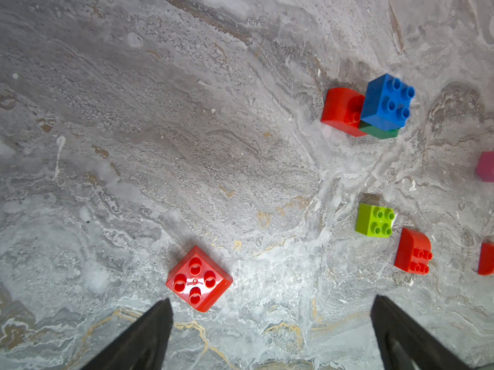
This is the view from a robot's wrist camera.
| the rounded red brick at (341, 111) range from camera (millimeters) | 195 |
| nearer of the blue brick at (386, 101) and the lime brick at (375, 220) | blue brick |
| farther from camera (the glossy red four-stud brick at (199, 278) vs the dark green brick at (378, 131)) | dark green brick |
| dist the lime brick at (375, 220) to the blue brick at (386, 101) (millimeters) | 117 |
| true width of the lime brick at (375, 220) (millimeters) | 39 |
